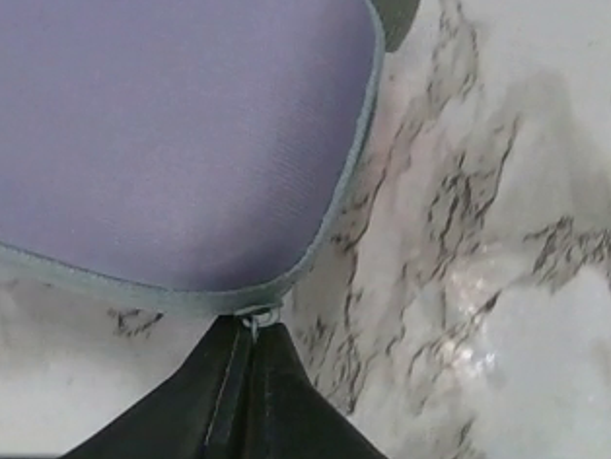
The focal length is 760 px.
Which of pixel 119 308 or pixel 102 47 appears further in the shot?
pixel 119 308

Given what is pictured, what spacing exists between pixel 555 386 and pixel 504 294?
23 millimetres

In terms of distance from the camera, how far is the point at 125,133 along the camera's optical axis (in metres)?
0.119

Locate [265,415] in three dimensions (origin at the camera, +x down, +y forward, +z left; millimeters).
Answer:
(23, 94, 5)

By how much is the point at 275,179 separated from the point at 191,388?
0.112 feet

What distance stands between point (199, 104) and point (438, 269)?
0.266 feet

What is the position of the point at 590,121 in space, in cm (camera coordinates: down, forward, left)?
(-2.7, 19.2, -7.1)

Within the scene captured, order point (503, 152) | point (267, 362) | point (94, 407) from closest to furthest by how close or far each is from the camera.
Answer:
point (267, 362) < point (94, 407) < point (503, 152)

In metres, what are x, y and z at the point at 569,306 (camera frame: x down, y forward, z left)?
(0.018, 0.179, -0.061)

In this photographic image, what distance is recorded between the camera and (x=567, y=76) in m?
0.195

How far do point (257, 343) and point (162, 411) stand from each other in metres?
0.034

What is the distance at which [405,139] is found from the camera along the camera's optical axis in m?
0.186

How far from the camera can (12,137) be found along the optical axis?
120 millimetres

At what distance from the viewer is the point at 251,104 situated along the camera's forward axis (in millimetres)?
120

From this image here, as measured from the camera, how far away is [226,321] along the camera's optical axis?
136 millimetres

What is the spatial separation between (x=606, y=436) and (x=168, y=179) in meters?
0.118

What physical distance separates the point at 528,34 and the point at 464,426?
3.93 inches

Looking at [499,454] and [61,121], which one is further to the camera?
[499,454]

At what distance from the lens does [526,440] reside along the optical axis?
0.560 ft

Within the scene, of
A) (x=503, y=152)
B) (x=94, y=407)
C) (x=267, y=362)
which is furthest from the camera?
(x=503, y=152)

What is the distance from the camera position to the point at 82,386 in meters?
0.164

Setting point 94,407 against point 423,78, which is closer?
point 94,407

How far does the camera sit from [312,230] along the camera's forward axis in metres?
0.121
